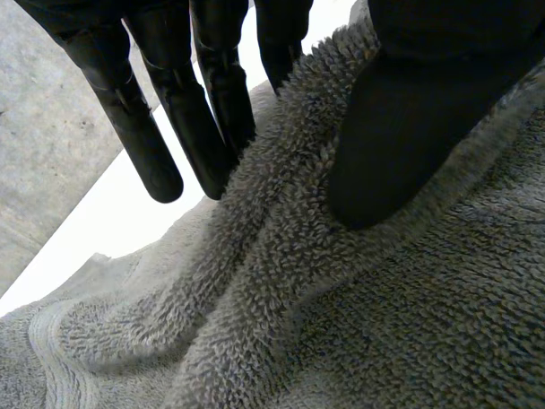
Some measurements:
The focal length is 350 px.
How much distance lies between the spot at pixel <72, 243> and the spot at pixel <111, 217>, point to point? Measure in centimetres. 7.6 centimetres
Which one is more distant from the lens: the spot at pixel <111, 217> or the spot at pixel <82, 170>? the spot at pixel <82, 170>
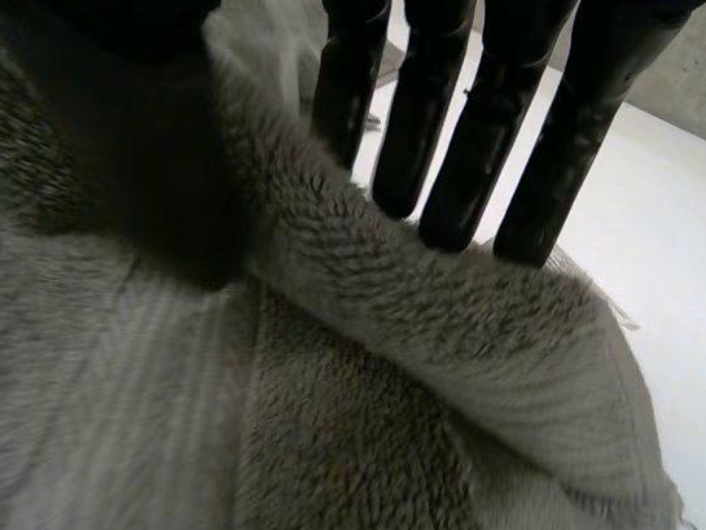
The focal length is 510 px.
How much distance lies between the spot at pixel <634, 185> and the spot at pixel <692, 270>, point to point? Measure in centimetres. 11.9 centimetres
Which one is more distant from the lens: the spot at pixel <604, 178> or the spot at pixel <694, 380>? the spot at pixel <604, 178>
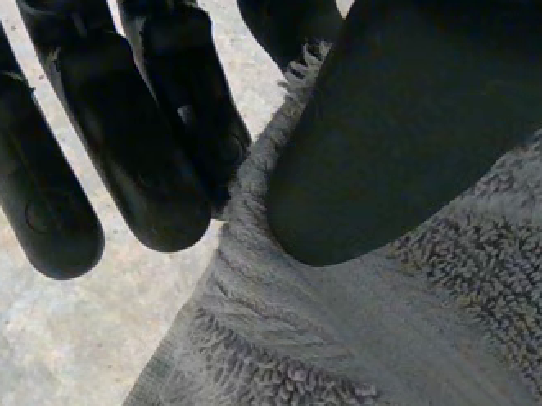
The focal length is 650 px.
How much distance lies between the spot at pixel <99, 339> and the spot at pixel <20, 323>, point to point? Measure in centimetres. 8.2 centimetres
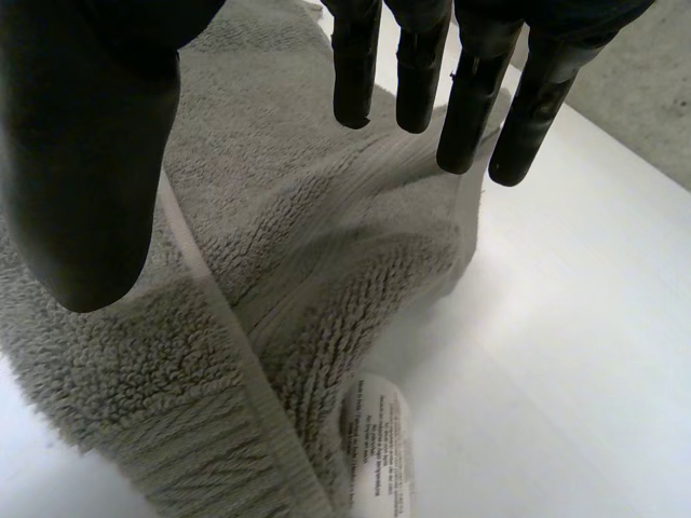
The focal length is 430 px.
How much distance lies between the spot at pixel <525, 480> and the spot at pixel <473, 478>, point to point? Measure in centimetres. 2.6 centimetres
